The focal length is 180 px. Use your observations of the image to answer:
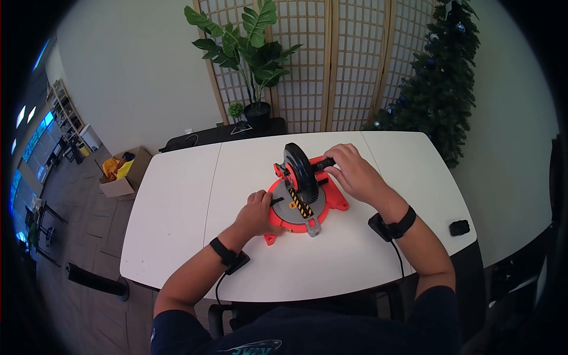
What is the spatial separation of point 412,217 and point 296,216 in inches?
11.37

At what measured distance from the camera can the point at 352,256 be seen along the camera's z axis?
44.5 cm

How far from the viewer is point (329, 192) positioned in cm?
51.0

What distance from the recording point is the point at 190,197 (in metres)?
0.81

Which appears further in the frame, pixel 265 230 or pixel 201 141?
pixel 201 141

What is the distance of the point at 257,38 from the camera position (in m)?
0.71

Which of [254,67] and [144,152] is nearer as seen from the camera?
[254,67]

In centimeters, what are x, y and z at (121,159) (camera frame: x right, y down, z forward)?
(-185.4, -23.0, 136.4)

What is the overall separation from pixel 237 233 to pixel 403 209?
1.116 feet

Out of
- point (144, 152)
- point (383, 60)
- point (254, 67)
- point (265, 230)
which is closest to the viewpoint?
point (265, 230)

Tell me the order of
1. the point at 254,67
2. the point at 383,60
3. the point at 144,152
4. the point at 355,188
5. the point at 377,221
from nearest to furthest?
1. the point at 355,188
2. the point at 377,221
3. the point at 254,67
4. the point at 383,60
5. the point at 144,152

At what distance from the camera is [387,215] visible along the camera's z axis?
29.7 centimetres

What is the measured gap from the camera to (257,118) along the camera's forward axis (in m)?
1.17

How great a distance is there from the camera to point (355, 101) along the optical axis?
123.7 cm

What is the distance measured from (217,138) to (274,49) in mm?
712

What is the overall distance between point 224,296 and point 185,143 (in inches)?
46.59

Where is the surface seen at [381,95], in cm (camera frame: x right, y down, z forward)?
(74.0, -67.7, 118.7)

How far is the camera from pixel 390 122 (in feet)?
3.42

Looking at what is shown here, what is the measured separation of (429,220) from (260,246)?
568 millimetres

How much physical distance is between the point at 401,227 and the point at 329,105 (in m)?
1.17

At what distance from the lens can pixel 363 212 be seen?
507 millimetres

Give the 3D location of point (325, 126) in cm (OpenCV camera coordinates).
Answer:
(30.3, -43.5, 140.0)
